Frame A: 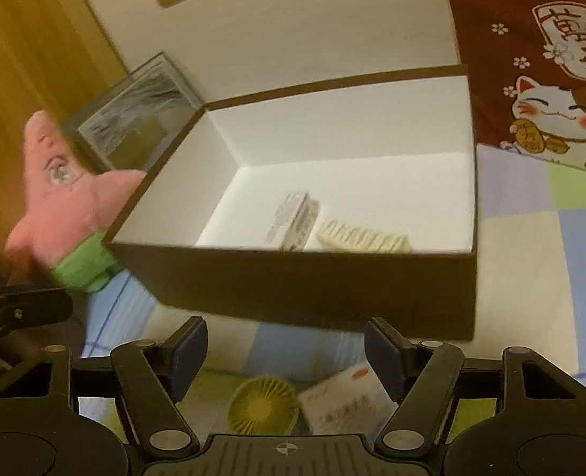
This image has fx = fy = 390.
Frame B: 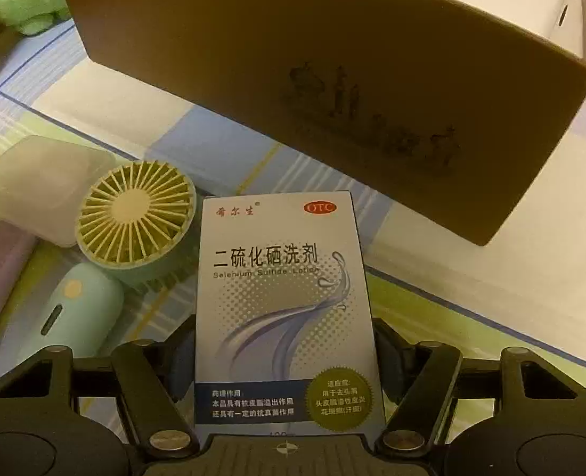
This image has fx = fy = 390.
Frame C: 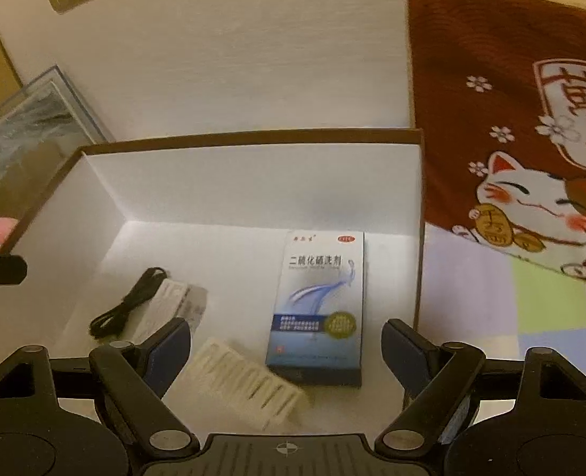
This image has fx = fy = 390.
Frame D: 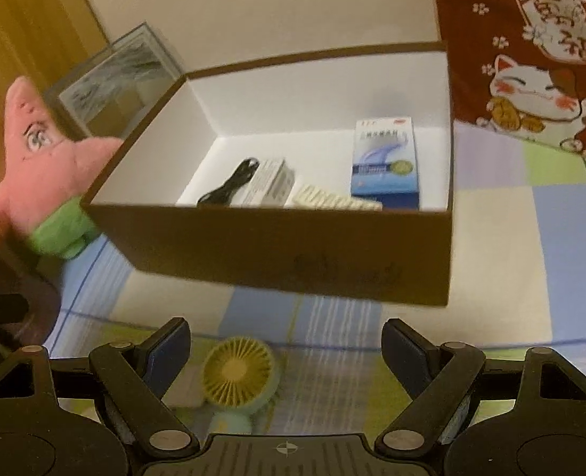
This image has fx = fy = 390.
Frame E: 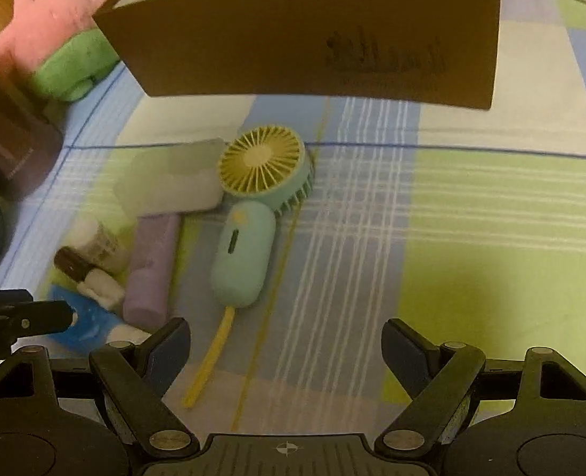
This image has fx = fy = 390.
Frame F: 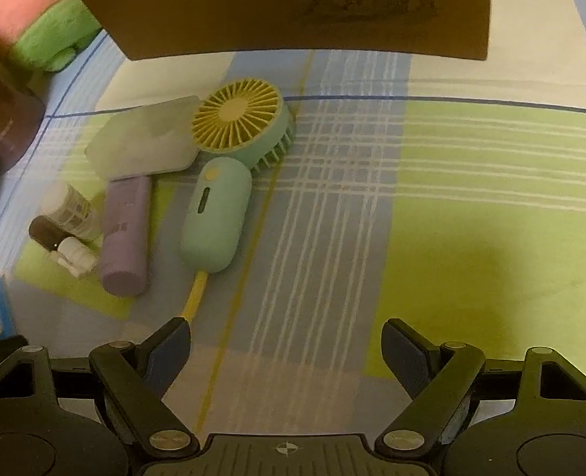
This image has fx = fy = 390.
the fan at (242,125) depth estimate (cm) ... 23.0
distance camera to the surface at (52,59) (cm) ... 38.7
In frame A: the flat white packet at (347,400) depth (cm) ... 26.5
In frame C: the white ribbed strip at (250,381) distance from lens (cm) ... 25.0
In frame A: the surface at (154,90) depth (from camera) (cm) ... 60.8
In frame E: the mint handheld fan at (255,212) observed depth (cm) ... 24.5
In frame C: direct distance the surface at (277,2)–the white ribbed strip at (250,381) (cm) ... 37.6
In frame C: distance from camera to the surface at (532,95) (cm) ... 21.1
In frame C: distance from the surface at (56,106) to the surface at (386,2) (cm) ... 45.1
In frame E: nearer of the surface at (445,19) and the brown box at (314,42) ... surface at (445,19)
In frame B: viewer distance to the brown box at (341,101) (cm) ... 17.5
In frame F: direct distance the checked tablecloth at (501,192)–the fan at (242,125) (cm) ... 15.4
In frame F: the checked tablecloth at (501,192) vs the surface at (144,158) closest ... checked tablecloth at (501,192)
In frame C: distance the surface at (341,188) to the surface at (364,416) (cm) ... 18.0
